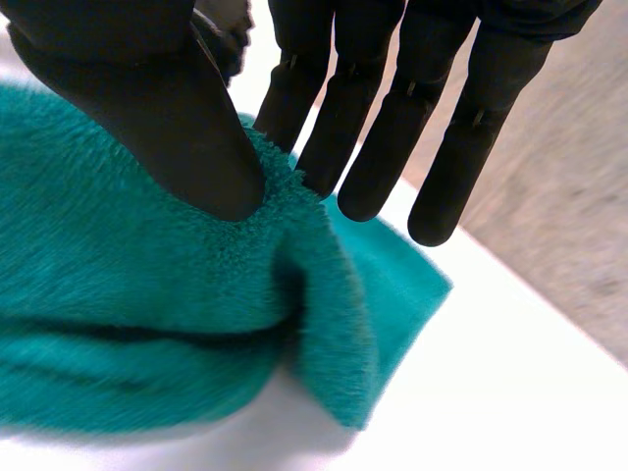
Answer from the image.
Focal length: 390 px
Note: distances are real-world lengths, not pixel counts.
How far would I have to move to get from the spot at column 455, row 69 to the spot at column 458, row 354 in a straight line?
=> 52.1 cm.
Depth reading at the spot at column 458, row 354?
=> 34.0 cm.
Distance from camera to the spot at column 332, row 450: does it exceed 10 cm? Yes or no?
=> Yes.
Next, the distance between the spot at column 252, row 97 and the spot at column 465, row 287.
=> 49.0 cm.
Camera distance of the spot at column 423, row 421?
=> 25.4 cm.
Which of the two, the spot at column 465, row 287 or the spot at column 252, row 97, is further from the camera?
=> The spot at column 252, row 97.
